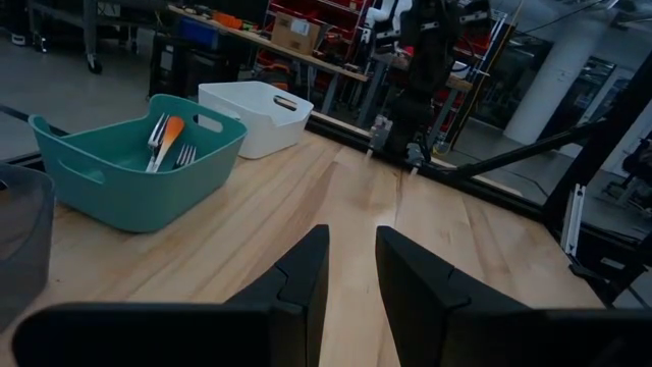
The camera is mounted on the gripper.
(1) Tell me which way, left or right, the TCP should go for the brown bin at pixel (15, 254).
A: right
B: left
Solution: B: left
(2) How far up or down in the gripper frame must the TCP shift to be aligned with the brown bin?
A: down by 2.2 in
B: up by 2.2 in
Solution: A: down by 2.2 in
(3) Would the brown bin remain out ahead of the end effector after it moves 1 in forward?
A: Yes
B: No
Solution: A: Yes
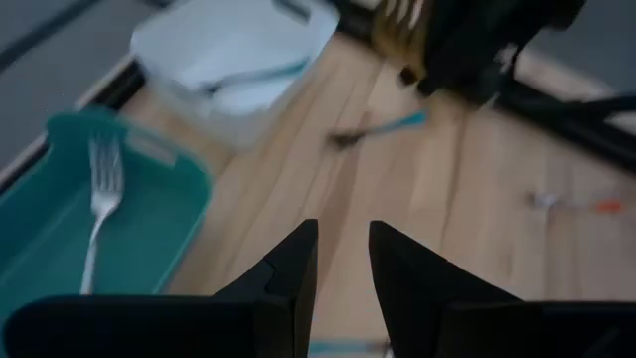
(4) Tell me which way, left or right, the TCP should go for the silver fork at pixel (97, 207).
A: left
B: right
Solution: A: left
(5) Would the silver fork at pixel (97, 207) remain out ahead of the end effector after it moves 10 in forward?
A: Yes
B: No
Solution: B: No
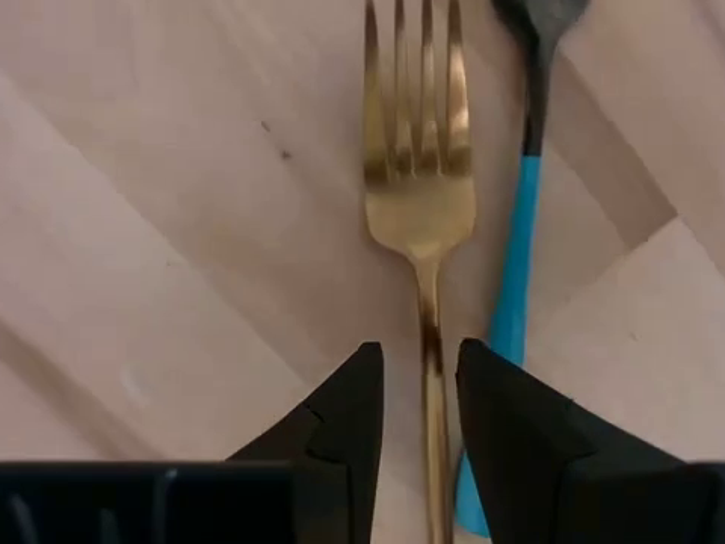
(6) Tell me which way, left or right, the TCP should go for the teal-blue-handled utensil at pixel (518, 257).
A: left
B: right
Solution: B: right
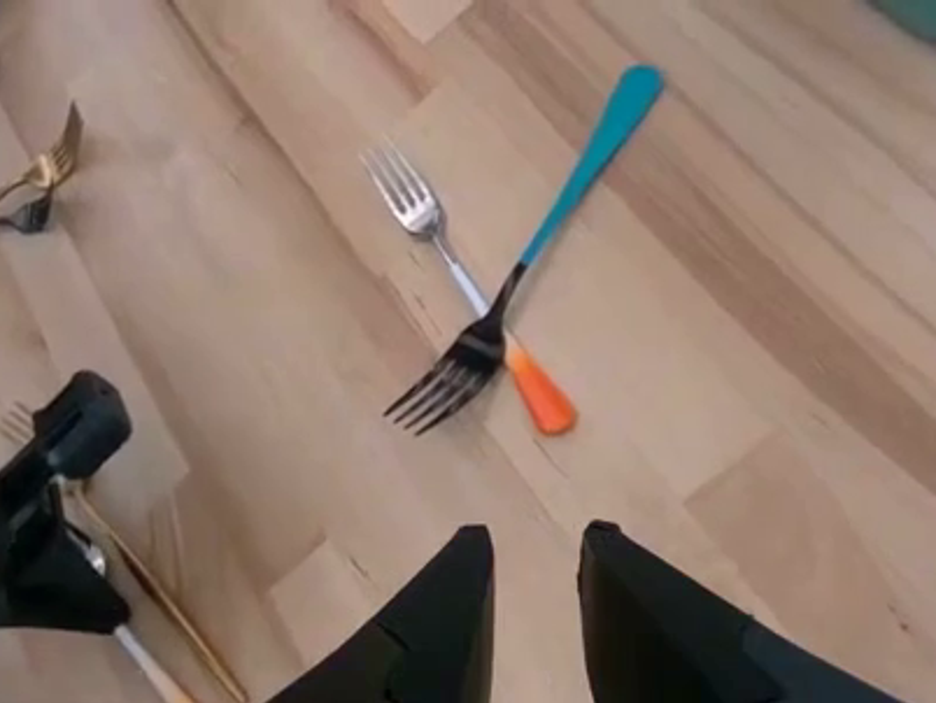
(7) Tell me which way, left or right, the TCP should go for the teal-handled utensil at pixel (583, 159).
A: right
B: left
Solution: A: right
